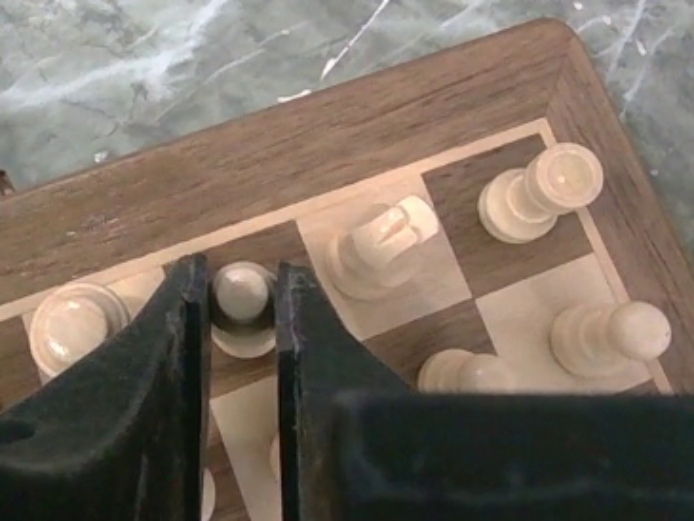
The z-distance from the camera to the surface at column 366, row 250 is 0.149 m.
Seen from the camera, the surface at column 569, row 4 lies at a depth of 0.231 m.
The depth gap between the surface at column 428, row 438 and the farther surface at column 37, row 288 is 0.135 m.
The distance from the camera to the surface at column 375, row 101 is 0.190 m.
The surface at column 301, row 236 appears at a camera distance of 0.181 m.
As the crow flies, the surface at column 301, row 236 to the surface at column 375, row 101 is 0.037 m.
